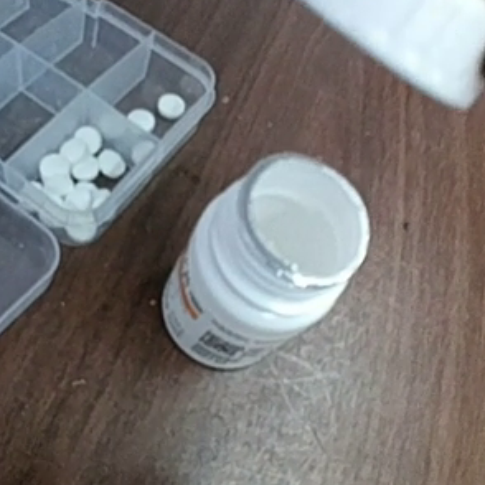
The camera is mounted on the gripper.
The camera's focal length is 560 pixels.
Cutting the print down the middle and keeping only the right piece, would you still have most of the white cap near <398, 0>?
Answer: yes
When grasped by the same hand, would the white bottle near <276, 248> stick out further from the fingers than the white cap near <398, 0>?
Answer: yes
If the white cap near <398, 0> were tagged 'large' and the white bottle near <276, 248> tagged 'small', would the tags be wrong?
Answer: yes
